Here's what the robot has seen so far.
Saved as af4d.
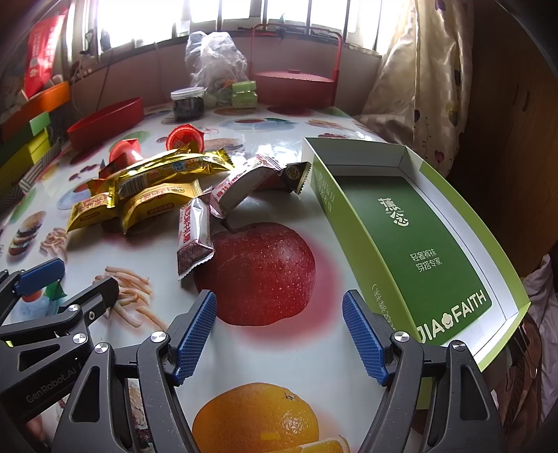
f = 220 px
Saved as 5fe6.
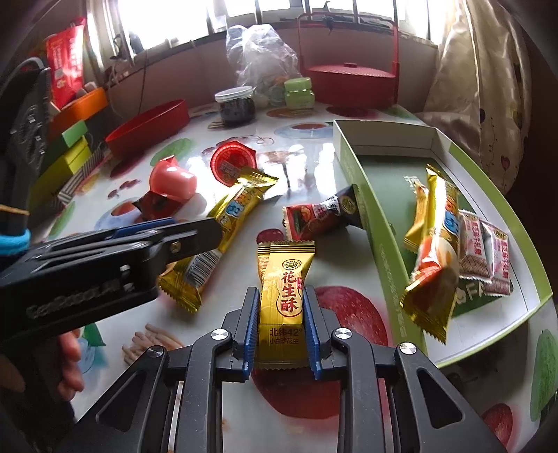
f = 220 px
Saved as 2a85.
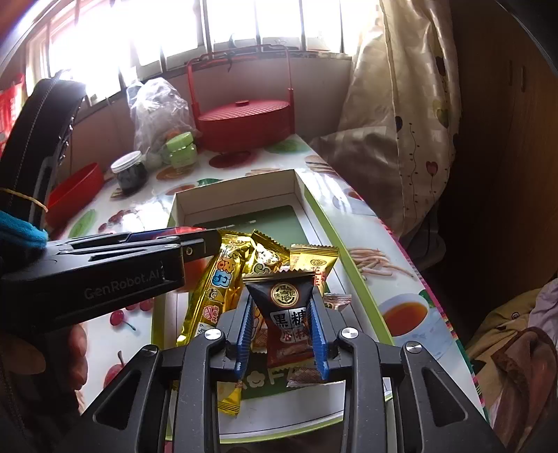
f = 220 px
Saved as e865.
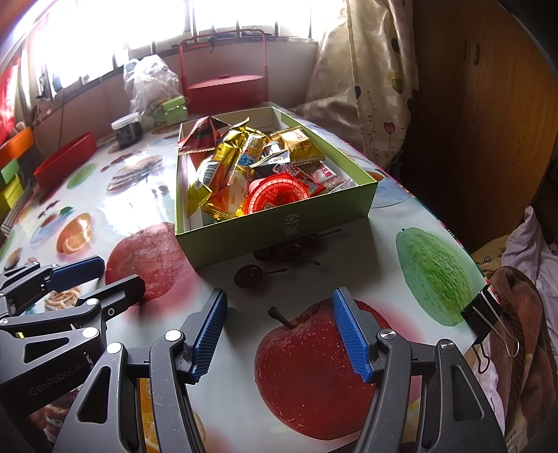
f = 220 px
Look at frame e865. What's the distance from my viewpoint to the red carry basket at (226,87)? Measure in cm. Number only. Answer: 39.8
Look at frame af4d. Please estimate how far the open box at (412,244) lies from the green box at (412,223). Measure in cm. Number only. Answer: 2.9
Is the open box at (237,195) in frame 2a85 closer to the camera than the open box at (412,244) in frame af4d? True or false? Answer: false
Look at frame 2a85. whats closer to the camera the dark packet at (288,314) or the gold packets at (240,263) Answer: dark packet
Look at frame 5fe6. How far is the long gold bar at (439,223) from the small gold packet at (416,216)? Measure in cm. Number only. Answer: 5.9
